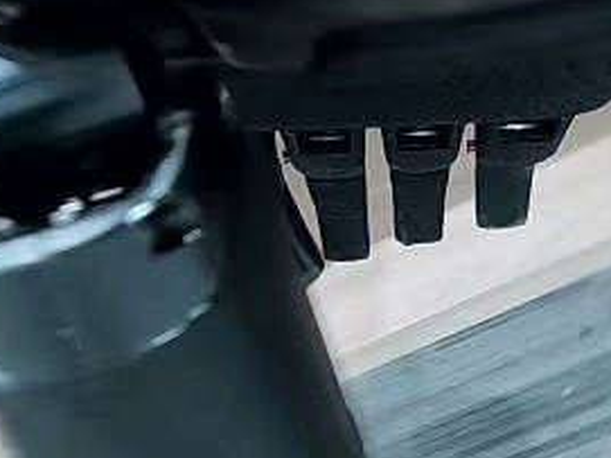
Find the distance between the surface at (x=544, y=407) and the camera. (Unit: cm) around 64.0 cm
Find the distance between the surface at (x=542, y=84) and the camera. (Unit: cm) around 6.6 cm
Find the distance between the surface at (x=163, y=366) and the camera. (Unit: cm) around 6.4 cm
Find the distance between the surface at (x=467, y=316) and the camera. (Unit: cm) around 64.7 cm
Find the distance between the surface at (x=411, y=373) and the camera. (Unit: cm) around 70.5 cm
